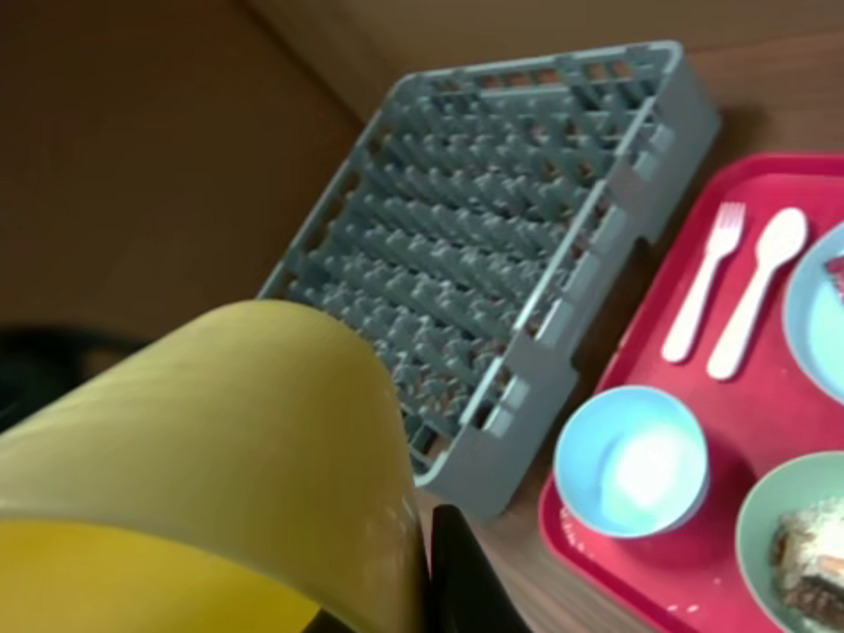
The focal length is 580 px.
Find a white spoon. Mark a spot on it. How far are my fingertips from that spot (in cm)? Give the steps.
Where the fingertips would meet: pixel (417, 533), depth ≈ 9.5 cm
White spoon: pixel (787, 229), depth ≈ 48.2 cm
Ahead = object depth - fingertip depth = 48.2 - 9.5 = 38.7 cm
Right of the fingertips ≈ 31.0 cm
Down from the fingertips ≈ -11.1 cm
Straight-line distance = sqrt(ahead^2 + right^2 + down^2) = sqrt(38.7^2 + 31.0^2 + (-11.1)^2) = 50.8 cm
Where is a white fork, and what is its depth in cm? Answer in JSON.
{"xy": [723, 240], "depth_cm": 52.0}
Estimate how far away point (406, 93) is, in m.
0.893
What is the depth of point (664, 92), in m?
0.535
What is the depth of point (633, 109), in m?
0.653
